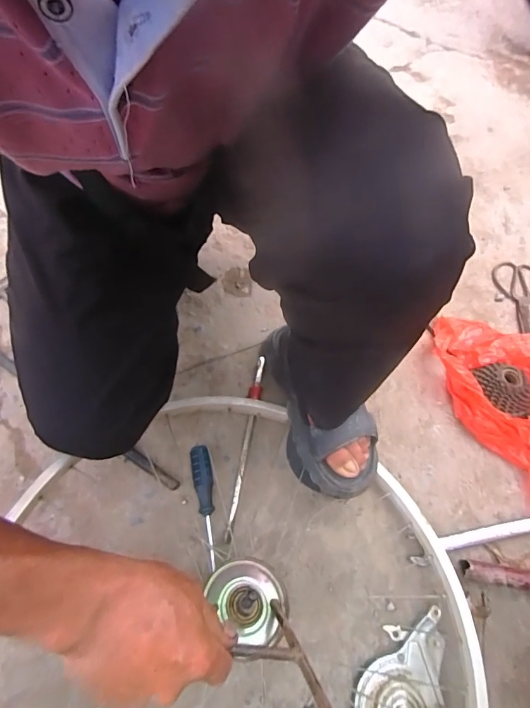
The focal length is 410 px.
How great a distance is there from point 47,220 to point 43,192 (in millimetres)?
27

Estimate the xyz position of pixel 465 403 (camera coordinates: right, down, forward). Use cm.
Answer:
(32.5, 8.0, 66.1)

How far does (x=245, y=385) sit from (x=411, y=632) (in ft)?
1.325

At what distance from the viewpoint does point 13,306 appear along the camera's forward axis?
1.437ft

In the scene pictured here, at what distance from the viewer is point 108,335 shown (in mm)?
425

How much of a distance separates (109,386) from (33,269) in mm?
139

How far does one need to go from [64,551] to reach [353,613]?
0.428 m

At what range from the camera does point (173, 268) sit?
1.640ft

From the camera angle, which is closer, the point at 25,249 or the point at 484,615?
the point at 25,249

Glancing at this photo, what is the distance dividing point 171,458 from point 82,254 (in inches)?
12.88

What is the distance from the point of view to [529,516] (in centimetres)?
59.4

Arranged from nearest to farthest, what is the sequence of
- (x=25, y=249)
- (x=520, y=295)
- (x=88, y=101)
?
(x=88, y=101)
(x=25, y=249)
(x=520, y=295)

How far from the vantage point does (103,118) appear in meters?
0.211

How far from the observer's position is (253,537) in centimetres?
56.5

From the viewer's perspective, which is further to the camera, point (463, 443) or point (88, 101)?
point (463, 443)

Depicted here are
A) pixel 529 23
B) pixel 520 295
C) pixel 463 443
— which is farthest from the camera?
pixel 529 23

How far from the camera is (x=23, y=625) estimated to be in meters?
0.239

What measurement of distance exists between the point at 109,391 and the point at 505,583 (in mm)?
557

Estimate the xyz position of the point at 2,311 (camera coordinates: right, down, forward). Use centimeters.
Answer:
(-45.9, -7.5, 71.3)

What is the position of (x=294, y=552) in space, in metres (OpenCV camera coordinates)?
(0.041, 0.274, 0.564)

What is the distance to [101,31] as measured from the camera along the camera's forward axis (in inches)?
6.93

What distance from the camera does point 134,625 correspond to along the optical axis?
0.268 m

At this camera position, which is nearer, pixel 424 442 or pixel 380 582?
pixel 380 582
